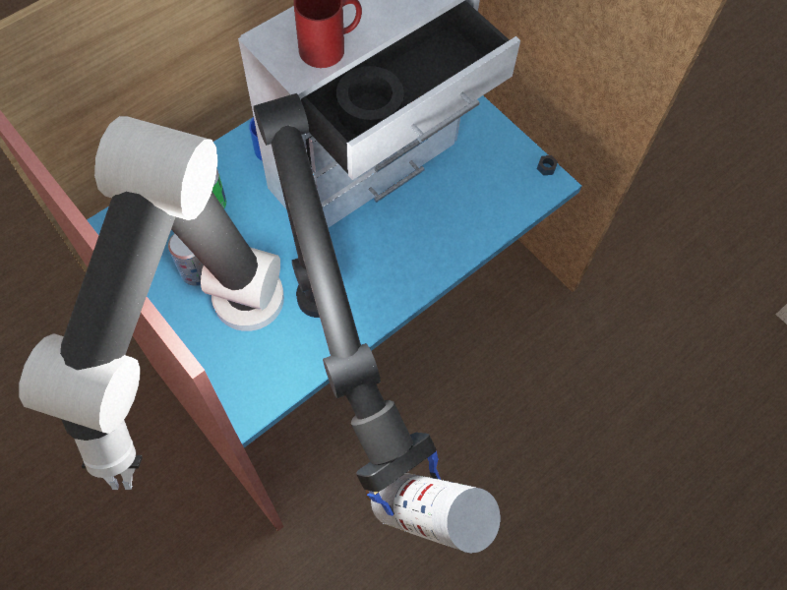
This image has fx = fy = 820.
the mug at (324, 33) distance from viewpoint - 1.27 m
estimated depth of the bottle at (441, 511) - 1.13 m
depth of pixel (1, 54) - 1.55 m
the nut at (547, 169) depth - 1.79 m
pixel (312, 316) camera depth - 1.63 m
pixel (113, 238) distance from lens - 1.04 m
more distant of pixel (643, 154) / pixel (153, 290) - pixel (643, 154)
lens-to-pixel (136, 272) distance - 1.06 m
